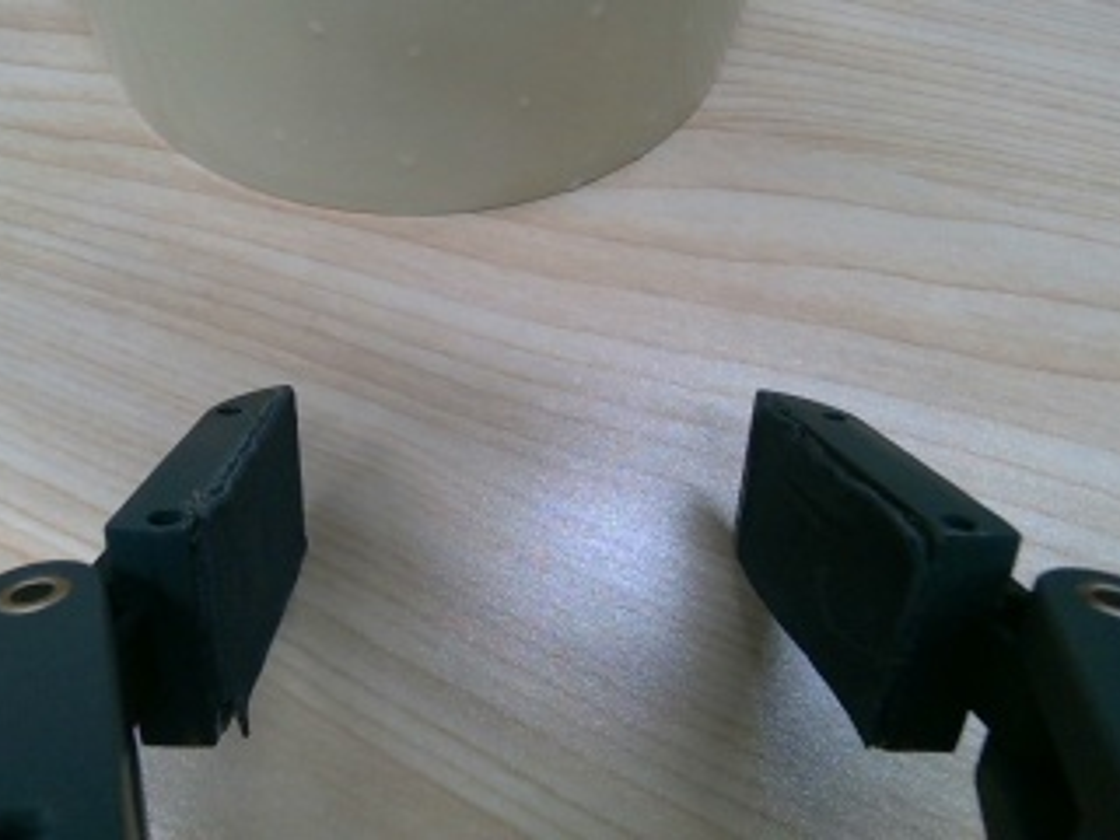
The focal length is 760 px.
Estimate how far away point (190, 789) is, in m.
0.091
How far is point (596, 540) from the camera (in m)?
0.107
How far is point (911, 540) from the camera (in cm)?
6.5
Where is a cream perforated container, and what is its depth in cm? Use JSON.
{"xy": [383, 106], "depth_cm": 11.6}
